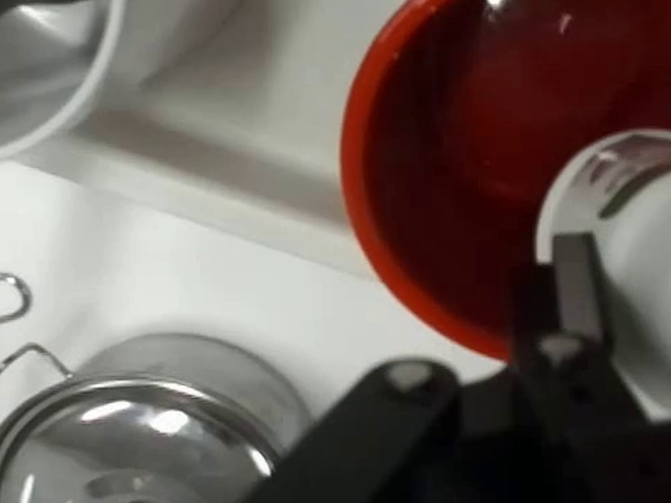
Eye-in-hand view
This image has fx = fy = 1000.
how far the surface at [36, 213] from the surface at [369, 172]
Options: 0.14 m | 0.08 m
0.14 m
Guess how far the surface at [369, 172] is from the lens.
Options: 0.15 m | 0.10 m | 0.07 m | 0.21 m
0.21 m
Let me check the distance from the surface at [410, 178] to the surface at [28, 211].
Options: 0.13 m | 0.08 m
0.13 m
Check: the surface at [170, 207] nearer than 0.4 m to camera?
Options: Yes | No
Yes
